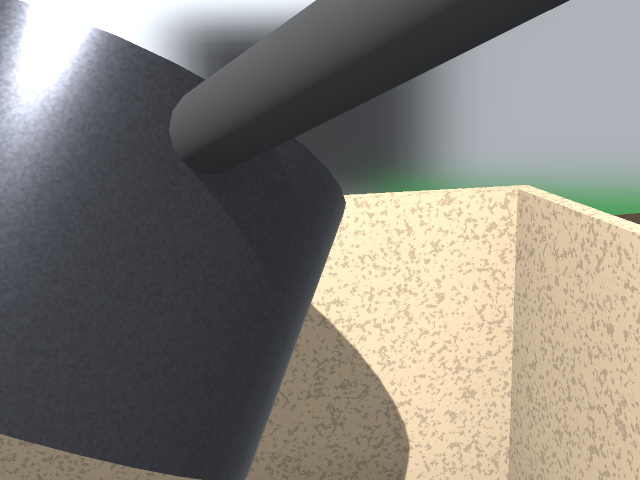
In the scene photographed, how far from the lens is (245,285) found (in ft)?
0.63

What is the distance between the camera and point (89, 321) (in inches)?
6.54

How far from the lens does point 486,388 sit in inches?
14.97

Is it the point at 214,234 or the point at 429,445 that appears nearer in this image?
the point at 214,234

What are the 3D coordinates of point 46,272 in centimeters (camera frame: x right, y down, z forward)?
(-6.2, 0.7, 16.3)

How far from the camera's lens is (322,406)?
36.9 centimetres

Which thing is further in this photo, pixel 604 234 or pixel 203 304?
pixel 604 234

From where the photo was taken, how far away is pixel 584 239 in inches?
11.58

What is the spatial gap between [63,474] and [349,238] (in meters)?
0.18

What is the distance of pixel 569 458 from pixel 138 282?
0.23 meters

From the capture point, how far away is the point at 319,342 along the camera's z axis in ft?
1.18

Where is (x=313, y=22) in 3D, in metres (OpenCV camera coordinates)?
(-0.001, -0.040, 0.132)

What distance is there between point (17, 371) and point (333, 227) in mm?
110

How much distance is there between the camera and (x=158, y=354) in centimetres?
17.5

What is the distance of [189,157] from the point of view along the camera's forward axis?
0.575ft

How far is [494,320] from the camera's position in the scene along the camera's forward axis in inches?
14.64

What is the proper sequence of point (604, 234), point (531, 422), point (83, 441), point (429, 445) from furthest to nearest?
point (429, 445) → point (531, 422) → point (604, 234) → point (83, 441)

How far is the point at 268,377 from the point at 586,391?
156 mm

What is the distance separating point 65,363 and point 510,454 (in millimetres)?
292

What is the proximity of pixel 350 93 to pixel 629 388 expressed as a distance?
191 mm

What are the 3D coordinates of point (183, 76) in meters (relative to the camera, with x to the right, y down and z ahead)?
(-0.034, -0.041, 0.178)

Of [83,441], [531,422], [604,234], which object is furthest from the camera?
[531,422]
